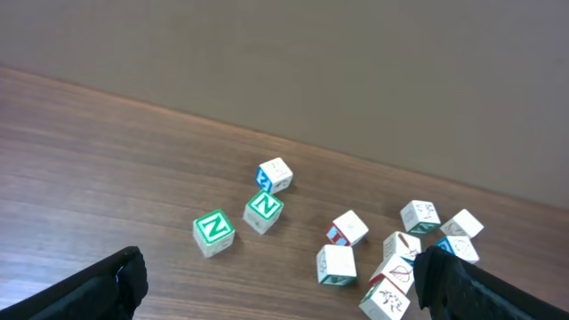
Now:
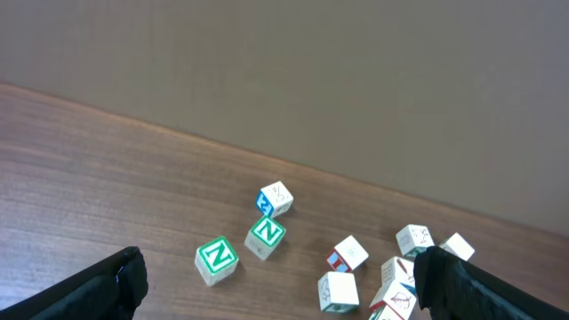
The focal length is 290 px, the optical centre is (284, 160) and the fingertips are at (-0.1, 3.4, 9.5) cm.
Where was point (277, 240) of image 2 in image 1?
[274, 214]
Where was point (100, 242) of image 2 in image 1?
[103, 215]
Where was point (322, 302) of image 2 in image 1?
[319, 275]
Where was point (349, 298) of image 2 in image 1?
[347, 270]
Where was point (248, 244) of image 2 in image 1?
[246, 218]
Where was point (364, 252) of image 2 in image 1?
[363, 227]
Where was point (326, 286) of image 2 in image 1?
[323, 259]
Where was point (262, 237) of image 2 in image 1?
[259, 211]
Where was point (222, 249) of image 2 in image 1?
[219, 221]
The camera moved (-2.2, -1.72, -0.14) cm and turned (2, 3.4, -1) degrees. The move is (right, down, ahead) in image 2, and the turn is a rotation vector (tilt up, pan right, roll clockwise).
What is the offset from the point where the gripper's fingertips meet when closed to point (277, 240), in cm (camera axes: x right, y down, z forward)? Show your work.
Same point in image 1: (274, 214)
Lens distortion: small
With the camera's turn undone = (274, 214) rotated by (-2, -3.4, 1) degrees = (256, 224)
Parallax in x = 256 − 277 = -21 px
Pixels from centre = 256 − 284 = -28 px
Depth = (focal length × move right − pixels from centre × move ahead) ÷ parallax = (290 × (-2.2) − (-28) × (-0.14)) ÷ (-21) = (-638 − 3.92) ÷ (-21) = -641.92 ÷ (-21) = 30.6 cm
Right of the camera = (x − centre x) × depth ÷ focal length = (277 − 284) × 30.6 ÷ 290 = -0.7 cm
Down from the camera = (y − centre y) × depth ÷ focal length = (240 − 160) × 30.6 ÷ 290 = 8.4 cm
From the fingertips = (right, down, depth) − fingertips = (-0.7, 8.4, 30.6) − (-0.1, 3.4, 9.5) = (-0.6, 5.0, 21.1) cm
Is that point where the fingertips would close? no
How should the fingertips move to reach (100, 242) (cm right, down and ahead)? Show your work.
Same point in image 1: (103, 215)
Lens distortion: small
With the camera's turn undone = (103, 215) rotated by (-2, -3.4, 1) degrees = (76, 225)
Parallax in x = 76 − 100 = -24 px
Pixels from centre = 76 − 284 = -208 px
Depth = (focal length × move right − pixels from centre × move ahead) ÷ parallax = (290 × (-2.2) − (-208) × (-0.14)) ÷ (-24) = (-638 − 29.12) ÷ (-24) = -667.12 ÷ (-24) = 27.8 cm
Right of the camera ≈ -18.0 cm
Down from the camera ≈ 7.9 cm
From the fingertips = (right, down, depth) − fingertips = (-18.0, 7.9, 27.8) − (-0.1, 3.4, 9.5) = (-17.9, 4.5, 18.3) cm
Is that point where the fingertips would close? no
